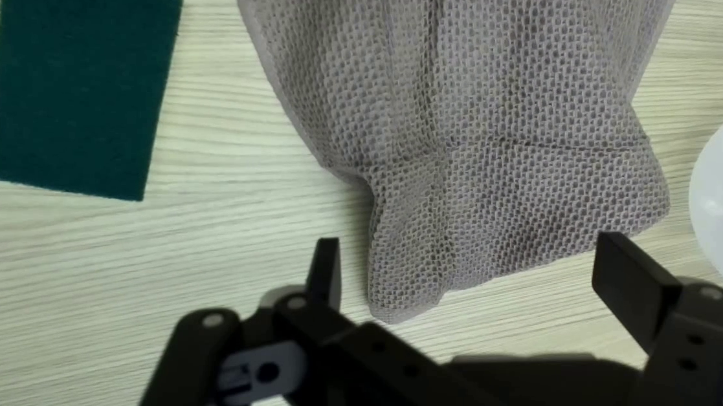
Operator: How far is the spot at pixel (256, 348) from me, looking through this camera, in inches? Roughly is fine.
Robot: Looks like 4 in.
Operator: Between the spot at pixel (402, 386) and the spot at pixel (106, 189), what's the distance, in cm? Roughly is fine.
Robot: 22 cm or so.
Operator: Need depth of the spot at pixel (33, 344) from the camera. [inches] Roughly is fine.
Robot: Maybe 11 in.
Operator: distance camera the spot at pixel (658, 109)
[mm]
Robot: It's 375 mm away.
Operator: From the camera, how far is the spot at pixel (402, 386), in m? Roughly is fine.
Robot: It's 0.08 m away.
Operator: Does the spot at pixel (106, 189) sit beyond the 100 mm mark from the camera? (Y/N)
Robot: Y
